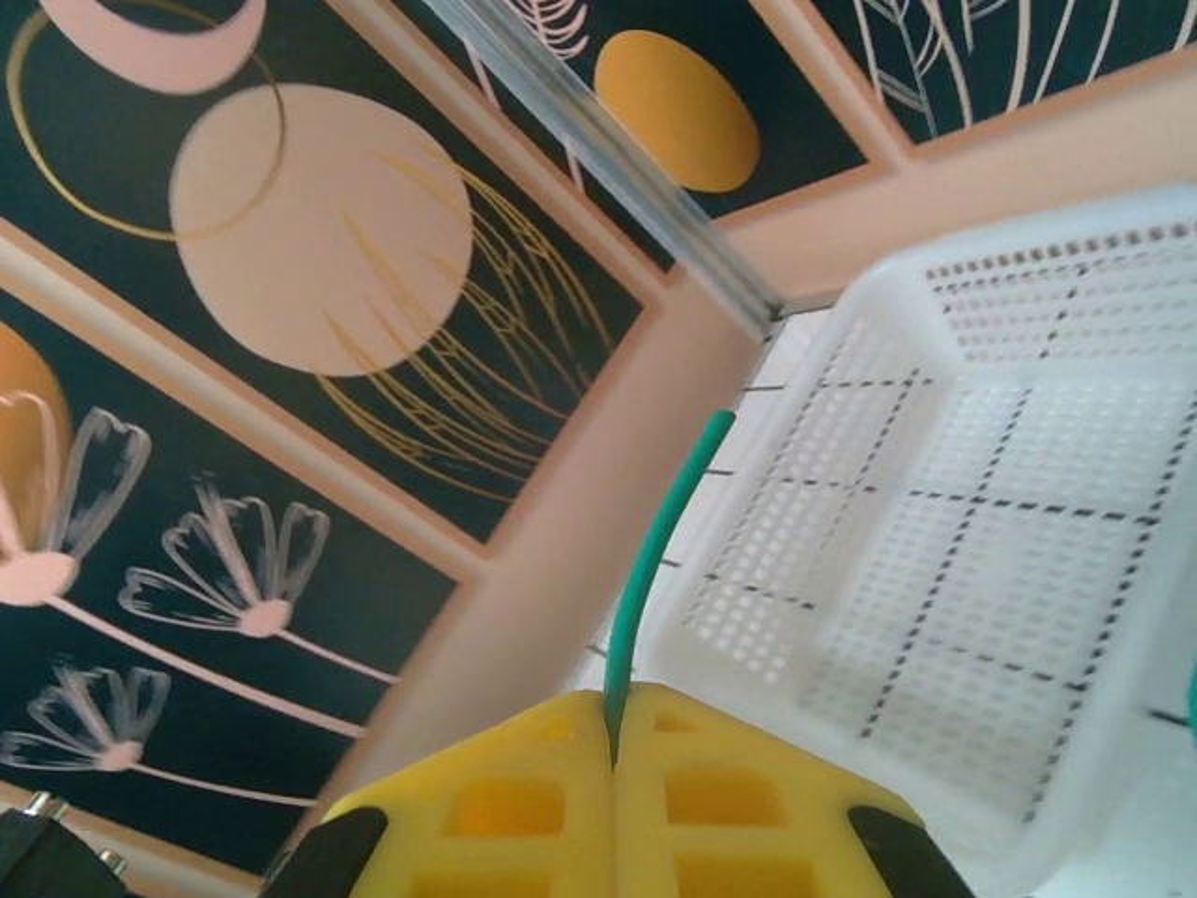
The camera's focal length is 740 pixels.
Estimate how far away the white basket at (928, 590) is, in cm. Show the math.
Real size ≈ 24.4 cm
Edges: (799, 373), (1178, 595)
Size in the image = sqrt((1178 - 799)^2 + (595 - 373)^2) = 439 px
Distance = focal length * real size / size in the image = 740 * 24.4 / 439 = 41.1 cm
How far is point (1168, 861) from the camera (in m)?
0.30
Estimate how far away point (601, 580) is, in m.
0.79
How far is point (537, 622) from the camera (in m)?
0.75
